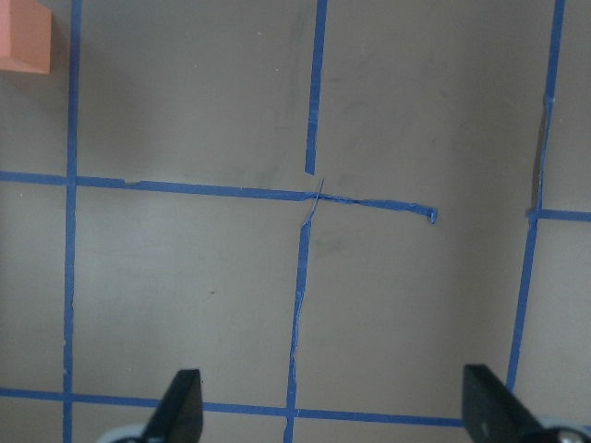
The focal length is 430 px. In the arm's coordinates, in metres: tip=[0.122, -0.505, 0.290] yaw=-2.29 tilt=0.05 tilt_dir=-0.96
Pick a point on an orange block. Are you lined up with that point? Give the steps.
Orange block: at (25, 20)
Going straight down, the gripper lands at: (308, 262)
Gap right in the picture ~ -0.255 m
Gap up in the picture ~ 0.237 m
Picture right, in the arm's axes = (cos(yaw), sin(yaw)) = (cos(-2.29), sin(-2.29)) = (-0.659, -0.752)
Picture up, in the arm's axes = (-sin(yaw), cos(yaw)) = (0.752, -0.659)
Move = gap right * picture right + gap up * picture up = -0.255 * (-0.659, -0.752) + 0.237 * (0.752, -0.659) = (0.346, 0.036) m
New position = tip + move = (0.122, -0.505) + (0.346, 0.036) = (0.468, -0.469) m
Distance to move = sqrt(0.346**2 + 0.036**2) = 0.348 m
Lined up (within 0.02 m)? 0.348 >= 0.02, so no
